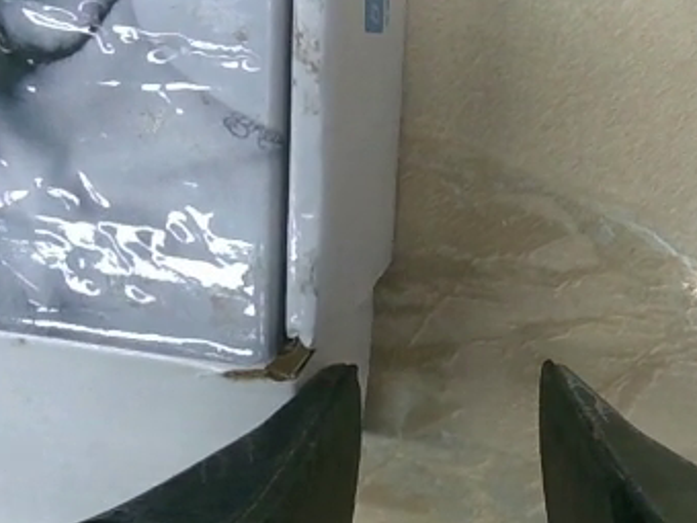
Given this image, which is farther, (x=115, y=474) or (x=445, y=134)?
(x=445, y=134)

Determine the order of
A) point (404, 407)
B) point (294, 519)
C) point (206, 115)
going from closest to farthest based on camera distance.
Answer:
1. point (294, 519)
2. point (206, 115)
3. point (404, 407)

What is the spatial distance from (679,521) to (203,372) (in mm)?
90

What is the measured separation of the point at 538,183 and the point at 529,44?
0.030 m

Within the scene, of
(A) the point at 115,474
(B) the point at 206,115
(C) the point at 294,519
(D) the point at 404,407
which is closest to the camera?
(C) the point at 294,519

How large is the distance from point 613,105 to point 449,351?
0.069 meters

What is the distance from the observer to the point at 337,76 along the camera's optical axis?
134 mm

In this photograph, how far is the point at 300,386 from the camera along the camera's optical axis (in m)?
0.134

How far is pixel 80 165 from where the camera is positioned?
139 mm

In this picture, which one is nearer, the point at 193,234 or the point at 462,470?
the point at 193,234

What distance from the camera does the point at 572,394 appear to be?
12.0cm

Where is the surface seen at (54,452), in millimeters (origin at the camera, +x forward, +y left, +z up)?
(157, 54, -36)

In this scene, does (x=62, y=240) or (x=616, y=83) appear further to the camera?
(x=616, y=83)

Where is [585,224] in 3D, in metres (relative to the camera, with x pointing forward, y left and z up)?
(0.176, -0.053, 0.008)

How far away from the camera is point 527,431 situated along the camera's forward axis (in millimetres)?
192

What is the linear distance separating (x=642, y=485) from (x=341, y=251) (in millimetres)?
79

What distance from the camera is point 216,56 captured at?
128 millimetres

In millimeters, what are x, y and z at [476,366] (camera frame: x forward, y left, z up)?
(192, -31, -25)

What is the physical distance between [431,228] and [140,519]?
0.118m

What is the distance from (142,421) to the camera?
0.149 meters

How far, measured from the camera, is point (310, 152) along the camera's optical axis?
13.0 cm

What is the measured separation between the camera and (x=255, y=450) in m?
0.102
